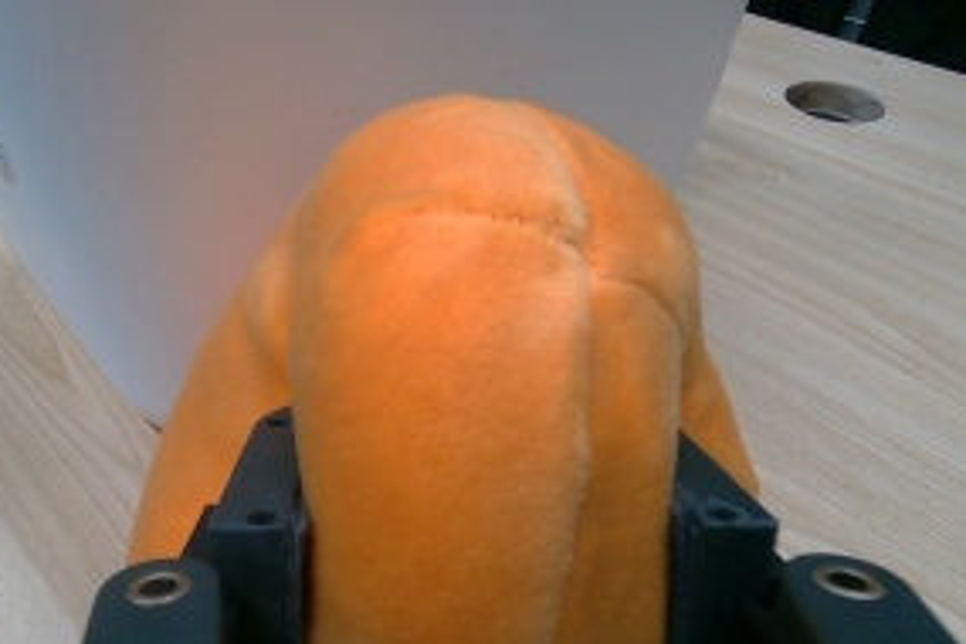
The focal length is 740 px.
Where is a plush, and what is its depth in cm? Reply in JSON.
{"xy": [462, 313], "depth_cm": 6.8}
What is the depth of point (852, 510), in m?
0.211
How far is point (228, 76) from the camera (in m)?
0.138
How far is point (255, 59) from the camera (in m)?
0.137
